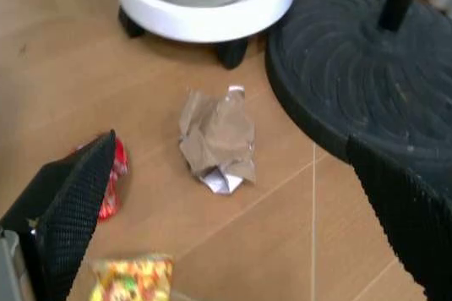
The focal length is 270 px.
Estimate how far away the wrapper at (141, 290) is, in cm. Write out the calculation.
True size ≈ 9.3 cm
Edges: (89, 296), (171, 288)
Size in pixels = sqrt((171 - 89)^2 + (296 - 288)^2) = 82 px
Depth = focal length * true size / size in pixels = 270 * 9.3 / 82 = 30.6 cm
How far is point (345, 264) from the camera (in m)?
0.354
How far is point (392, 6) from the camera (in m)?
0.465
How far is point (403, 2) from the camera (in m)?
0.452
